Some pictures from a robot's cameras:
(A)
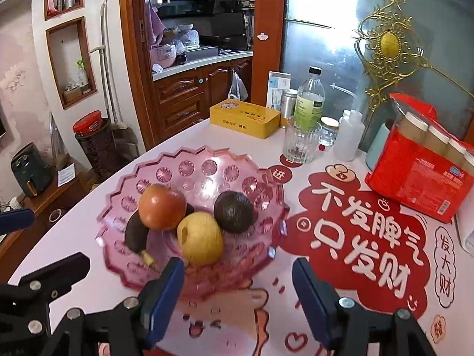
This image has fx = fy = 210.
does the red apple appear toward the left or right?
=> left
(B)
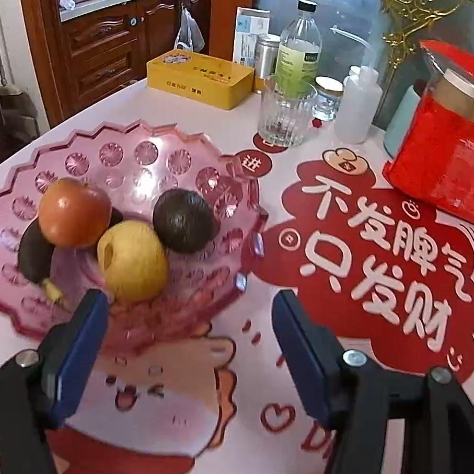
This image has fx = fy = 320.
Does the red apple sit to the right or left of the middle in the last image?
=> left
